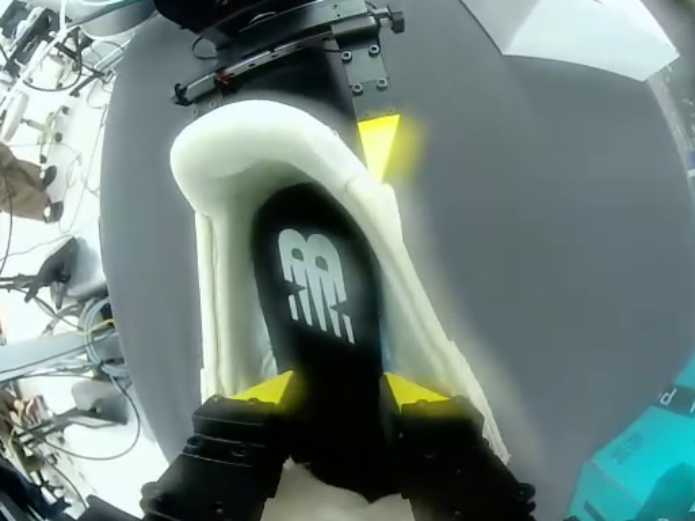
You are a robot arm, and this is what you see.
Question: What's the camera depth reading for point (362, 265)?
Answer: Around 5.1 inches

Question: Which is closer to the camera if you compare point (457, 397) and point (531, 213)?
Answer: Point (457, 397)

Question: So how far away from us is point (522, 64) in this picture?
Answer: Around 6.7 inches

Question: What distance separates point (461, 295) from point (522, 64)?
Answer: Around 8.2 inches

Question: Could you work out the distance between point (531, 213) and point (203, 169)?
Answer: Around 7.6 inches

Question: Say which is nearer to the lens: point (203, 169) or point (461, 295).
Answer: Point (203, 169)

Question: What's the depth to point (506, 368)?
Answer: Around 6.5 inches

